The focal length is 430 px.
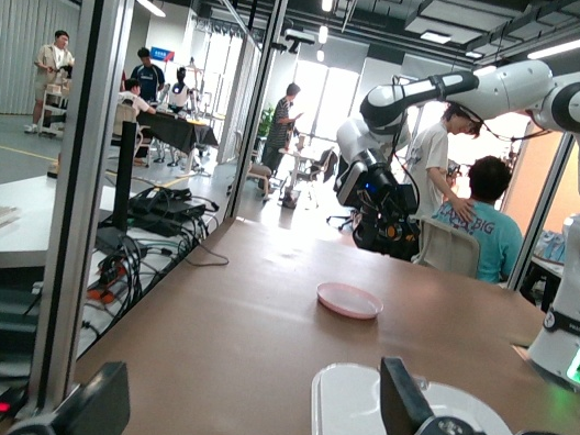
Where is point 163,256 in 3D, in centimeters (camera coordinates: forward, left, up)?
(115.9, 34.6, -10.6)

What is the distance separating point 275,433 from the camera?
0.621 m

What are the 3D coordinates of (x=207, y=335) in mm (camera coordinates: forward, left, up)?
(827, 161, -228)

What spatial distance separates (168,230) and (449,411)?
101.8 cm

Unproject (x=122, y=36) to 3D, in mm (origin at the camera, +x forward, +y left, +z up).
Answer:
(447, 180, 194)

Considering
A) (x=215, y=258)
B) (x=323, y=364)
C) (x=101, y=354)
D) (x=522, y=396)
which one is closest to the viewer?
(x=101, y=354)

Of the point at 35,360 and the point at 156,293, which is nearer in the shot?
the point at 35,360

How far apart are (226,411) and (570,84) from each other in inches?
34.55

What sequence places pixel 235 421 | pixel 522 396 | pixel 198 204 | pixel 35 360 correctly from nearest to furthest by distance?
pixel 35 360 < pixel 235 421 < pixel 522 396 < pixel 198 204

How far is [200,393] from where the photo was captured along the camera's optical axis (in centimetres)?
66.1

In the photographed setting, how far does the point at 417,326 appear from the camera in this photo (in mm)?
1131

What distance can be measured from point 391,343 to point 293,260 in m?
0.487

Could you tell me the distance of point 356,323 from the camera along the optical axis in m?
1.057

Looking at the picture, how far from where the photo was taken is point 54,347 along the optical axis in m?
0.514

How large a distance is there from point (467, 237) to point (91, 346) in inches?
74.00

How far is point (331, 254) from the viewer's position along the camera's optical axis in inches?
62.52

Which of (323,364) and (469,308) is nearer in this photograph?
(323,364)

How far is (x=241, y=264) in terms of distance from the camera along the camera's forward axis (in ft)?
4.125

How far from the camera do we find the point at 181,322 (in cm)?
85.3

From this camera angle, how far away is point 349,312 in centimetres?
105.9

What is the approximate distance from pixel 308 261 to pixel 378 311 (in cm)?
37.2

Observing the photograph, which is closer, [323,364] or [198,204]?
[323,364]

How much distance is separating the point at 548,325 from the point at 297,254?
2.487 ft
